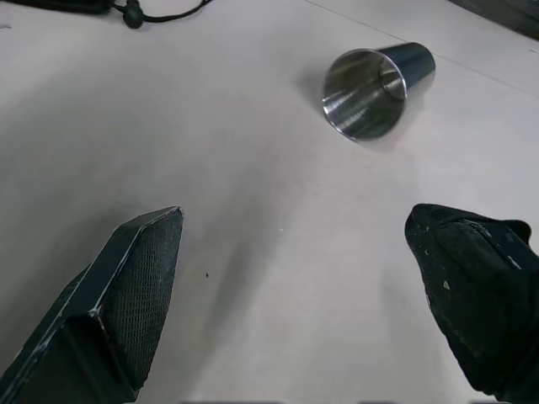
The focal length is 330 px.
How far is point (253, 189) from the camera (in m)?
0.185
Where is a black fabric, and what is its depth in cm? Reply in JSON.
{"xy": [477, 263], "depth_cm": 6.6}
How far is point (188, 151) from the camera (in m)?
0.188
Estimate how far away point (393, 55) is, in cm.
21.4
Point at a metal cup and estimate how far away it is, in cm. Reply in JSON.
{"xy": [369, 84], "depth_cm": 24.6}
